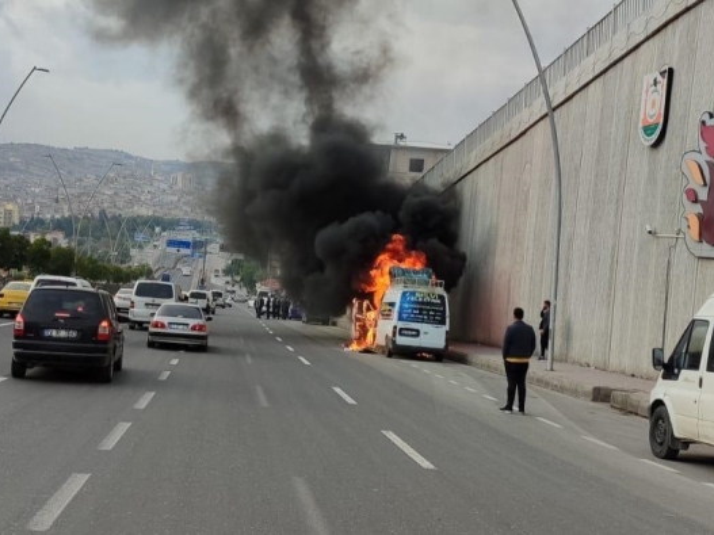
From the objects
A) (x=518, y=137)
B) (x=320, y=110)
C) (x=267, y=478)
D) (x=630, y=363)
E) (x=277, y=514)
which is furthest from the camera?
(x=320, y=110)

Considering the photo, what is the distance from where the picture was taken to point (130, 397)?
44.6 ft

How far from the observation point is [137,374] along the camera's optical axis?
56.8 feet

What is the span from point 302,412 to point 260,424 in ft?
5.63

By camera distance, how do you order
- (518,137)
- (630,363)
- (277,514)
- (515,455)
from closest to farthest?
(277,514) < (515,455) < (630,363) < (518,137)

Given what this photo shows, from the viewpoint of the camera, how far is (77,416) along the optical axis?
11.2m

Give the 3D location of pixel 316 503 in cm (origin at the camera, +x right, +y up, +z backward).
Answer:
(-32, -185, -712)

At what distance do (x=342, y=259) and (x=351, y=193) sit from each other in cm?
580

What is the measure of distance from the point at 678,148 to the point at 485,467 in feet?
47.2

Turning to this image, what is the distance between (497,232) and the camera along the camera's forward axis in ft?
130

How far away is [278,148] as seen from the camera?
149 ft

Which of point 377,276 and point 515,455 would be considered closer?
point 515,455

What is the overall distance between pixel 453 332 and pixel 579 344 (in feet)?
66.0

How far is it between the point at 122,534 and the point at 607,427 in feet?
34.2

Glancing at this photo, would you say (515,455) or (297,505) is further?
(515,455)

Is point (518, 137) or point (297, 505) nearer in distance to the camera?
point (297, 505)

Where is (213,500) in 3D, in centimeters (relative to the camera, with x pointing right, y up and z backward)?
(-111, -179, -696)

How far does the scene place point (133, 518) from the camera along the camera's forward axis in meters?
6.24

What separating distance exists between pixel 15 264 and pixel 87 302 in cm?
4353

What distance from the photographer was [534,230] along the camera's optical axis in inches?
1325

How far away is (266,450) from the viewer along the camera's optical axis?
9.56 metres

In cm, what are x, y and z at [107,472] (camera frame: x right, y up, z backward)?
(-216, -177, -783)

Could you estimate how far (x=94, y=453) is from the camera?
28.6ft
